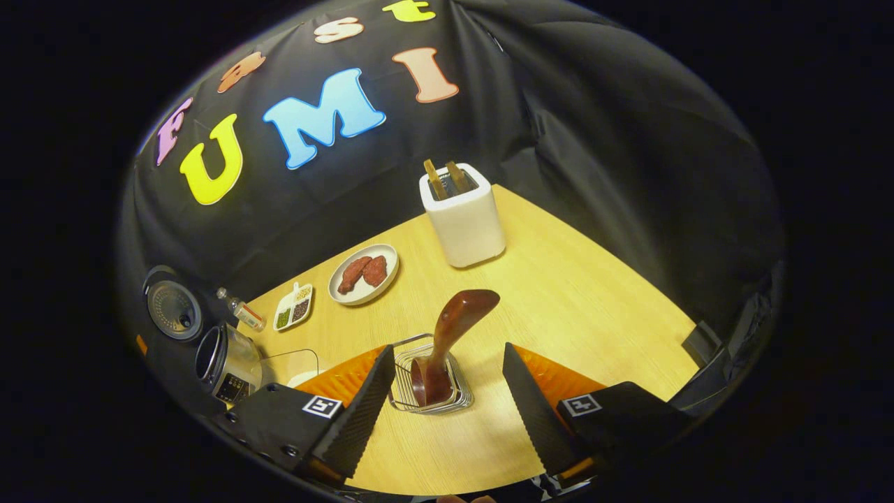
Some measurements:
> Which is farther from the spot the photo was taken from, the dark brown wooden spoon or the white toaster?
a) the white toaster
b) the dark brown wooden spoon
a) the white toaster
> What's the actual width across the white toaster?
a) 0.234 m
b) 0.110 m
b) 0.110 m
